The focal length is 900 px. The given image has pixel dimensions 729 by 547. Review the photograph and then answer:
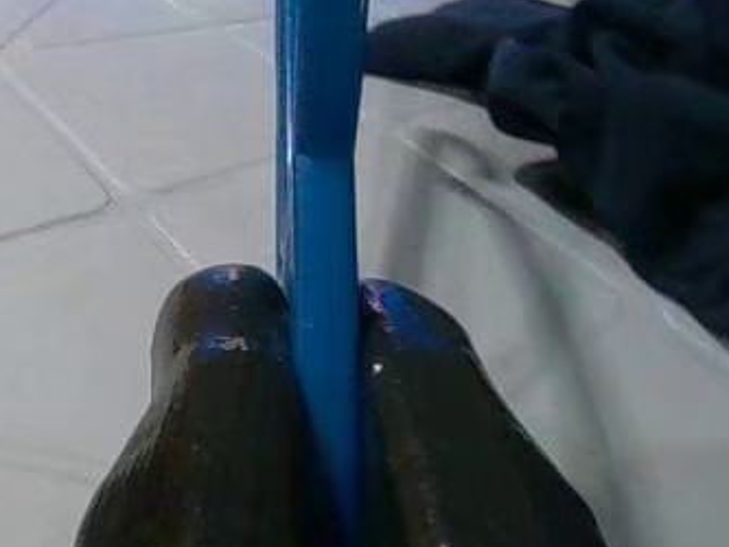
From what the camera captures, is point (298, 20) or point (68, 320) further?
point (68, 320)

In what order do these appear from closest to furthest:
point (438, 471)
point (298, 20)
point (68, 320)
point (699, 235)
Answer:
point (438, 471), point (298, 20), point (68, 320), point (699, 235)

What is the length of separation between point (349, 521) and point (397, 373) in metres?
0.013

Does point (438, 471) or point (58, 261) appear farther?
point (58, 261)

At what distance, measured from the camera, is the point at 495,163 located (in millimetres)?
331

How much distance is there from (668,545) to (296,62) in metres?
0.138

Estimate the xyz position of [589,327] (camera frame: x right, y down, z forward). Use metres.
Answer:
(0.059, 0.014, 0.248)

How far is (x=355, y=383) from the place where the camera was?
0.250 ft

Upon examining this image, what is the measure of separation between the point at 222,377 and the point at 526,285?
0.198 meters

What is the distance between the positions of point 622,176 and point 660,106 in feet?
0.074

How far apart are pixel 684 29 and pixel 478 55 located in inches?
3.70

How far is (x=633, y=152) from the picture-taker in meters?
0.263

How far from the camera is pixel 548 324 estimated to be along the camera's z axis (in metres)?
0.243

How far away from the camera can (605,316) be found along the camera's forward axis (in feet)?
0.839

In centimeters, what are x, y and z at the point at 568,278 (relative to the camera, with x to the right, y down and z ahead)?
(5.8, 0.1, 26.8)

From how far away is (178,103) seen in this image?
314mm

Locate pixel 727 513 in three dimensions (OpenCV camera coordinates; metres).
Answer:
(0.075, 0.050, 0.197)

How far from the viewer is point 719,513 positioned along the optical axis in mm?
196

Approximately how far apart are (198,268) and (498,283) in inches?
3.37

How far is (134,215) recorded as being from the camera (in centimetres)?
24.0

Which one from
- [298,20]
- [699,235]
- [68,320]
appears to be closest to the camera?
[298,20]

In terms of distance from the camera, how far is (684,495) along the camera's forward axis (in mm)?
198

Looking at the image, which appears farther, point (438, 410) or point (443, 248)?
point (443, 248)
